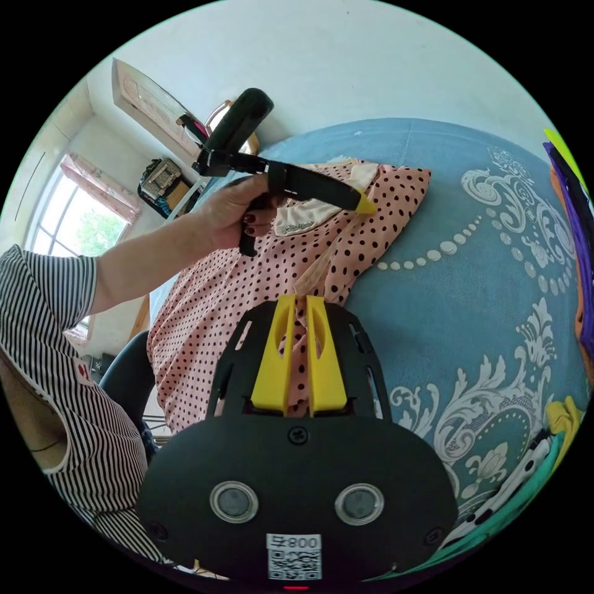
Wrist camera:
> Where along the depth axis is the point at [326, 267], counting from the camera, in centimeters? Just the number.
22.8
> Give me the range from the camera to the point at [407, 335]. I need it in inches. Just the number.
6.4
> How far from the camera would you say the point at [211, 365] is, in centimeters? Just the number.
28.8
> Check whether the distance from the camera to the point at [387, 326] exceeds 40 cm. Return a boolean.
False
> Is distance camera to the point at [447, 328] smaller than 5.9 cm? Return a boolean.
False
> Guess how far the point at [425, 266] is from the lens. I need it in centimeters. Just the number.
17.9
